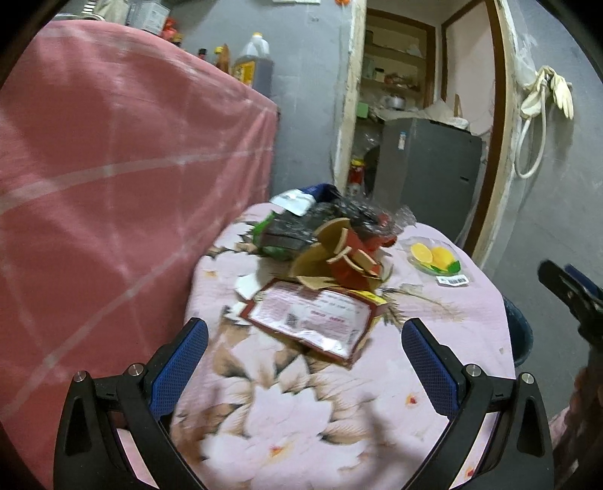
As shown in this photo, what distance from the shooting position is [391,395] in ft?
0.478

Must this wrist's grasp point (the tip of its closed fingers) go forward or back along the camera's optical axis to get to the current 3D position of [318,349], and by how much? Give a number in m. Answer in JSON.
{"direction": "forward", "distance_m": 0.042}

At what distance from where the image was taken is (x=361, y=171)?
5.331 ft

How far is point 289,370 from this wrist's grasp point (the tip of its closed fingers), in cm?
6.6

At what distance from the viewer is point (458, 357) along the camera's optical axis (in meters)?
0.175

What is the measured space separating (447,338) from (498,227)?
91.6 cm

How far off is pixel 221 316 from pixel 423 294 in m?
0.227

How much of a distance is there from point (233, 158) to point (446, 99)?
1917 mm

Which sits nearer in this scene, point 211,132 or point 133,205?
point 133,205

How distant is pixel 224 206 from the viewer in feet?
1.195

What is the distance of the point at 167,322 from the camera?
226 mm

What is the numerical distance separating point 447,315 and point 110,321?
0.342 m

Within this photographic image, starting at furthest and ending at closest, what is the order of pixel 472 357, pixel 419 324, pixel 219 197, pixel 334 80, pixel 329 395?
pixel 334 80 → pixel 219 197 → pixel 472 357 → pixel 329 395 → pixel 419 324

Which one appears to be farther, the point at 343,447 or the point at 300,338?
the point at 300,338

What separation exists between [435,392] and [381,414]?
90mm

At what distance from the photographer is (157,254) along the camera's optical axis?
0.203m

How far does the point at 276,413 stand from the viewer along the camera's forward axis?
0.423 ft

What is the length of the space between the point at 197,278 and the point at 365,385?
0.683 ft

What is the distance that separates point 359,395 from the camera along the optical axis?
14.6cm

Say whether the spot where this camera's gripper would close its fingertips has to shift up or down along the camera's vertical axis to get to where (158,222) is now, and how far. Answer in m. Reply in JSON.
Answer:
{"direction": "up", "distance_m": 0.066}

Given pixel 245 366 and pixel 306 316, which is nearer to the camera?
pixel 245 366

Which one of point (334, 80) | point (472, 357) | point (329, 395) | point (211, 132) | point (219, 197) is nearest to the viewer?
point (329, 395)

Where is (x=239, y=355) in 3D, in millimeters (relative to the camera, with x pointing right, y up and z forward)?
(-51, -80, 167)

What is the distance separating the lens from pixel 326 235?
191 mm

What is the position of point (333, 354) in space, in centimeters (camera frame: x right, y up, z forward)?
(2.4, -7.9, 17.0)

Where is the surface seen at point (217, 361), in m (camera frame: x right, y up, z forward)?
(-0.067, -0.084, 0.159)

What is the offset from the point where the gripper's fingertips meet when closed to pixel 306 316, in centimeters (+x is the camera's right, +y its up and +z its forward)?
(0.4, -1.6, 5.1)
